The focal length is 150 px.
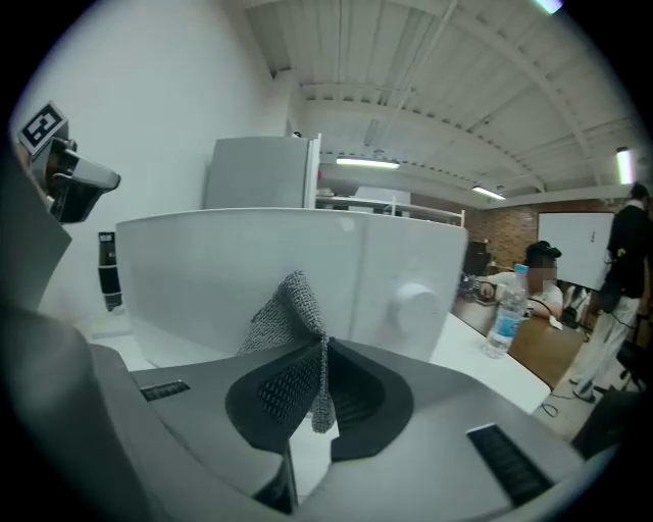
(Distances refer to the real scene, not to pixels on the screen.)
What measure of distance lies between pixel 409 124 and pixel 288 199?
8.140ft

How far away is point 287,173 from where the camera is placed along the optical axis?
696mm

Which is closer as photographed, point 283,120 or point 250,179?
point 250,179

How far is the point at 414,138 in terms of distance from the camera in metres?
2.21

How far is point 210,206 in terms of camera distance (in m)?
0.67

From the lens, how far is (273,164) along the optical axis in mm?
683

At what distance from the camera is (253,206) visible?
0.70 meters

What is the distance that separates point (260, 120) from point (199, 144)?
0.91 meters

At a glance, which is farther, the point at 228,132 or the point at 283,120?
the point at 283,120

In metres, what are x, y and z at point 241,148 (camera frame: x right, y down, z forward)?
(-0.424, -0.560, 0.647)

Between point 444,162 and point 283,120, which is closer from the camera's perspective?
point 283,120

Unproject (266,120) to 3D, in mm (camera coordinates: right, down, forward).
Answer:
(-568, -1364, 1202)

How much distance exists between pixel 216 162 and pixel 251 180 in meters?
0.24

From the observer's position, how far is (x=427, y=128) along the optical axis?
1.71 metres

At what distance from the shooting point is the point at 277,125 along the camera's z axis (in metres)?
1.22

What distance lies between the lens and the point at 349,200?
3322 mm

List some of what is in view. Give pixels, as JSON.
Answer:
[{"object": "cloth", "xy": [290, 311]}, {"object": "microwave", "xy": [204, 275]}]

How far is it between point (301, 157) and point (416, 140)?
2.98 meters
